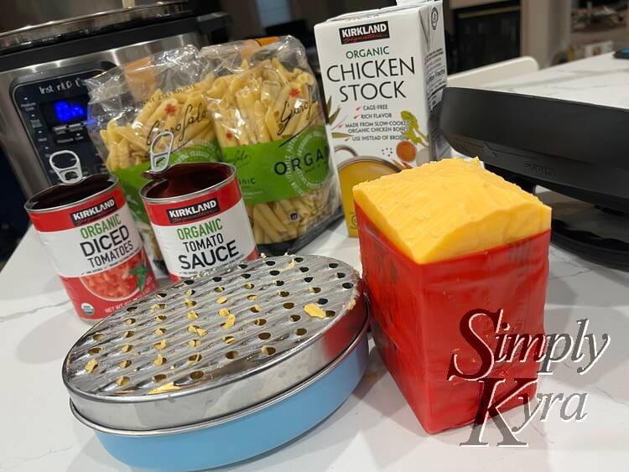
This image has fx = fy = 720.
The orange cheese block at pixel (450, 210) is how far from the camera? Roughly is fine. That's 38 centimetres.
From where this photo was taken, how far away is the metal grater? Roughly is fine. I'd say 42 centimetres.
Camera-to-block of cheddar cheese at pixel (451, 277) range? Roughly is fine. The block of cheddar cheese at pixel (451, 277) sits about 38 centimetres away.
